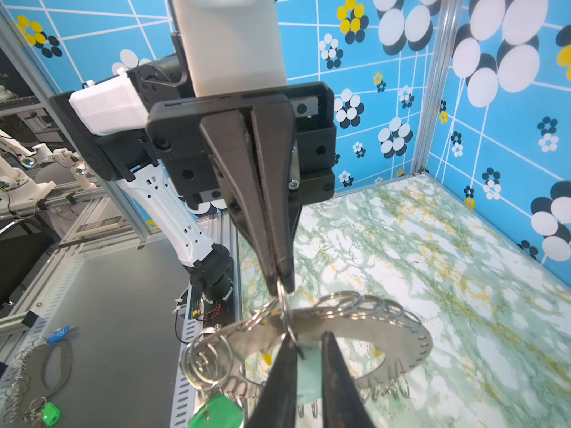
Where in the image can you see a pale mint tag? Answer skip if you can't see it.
x=308, y=370
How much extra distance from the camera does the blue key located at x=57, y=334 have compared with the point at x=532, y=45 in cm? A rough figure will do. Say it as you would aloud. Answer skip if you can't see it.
fifteen centimetres
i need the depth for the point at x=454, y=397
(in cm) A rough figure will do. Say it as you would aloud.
thirty-nine centimetres
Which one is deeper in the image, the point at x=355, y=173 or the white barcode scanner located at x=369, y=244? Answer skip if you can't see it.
skip
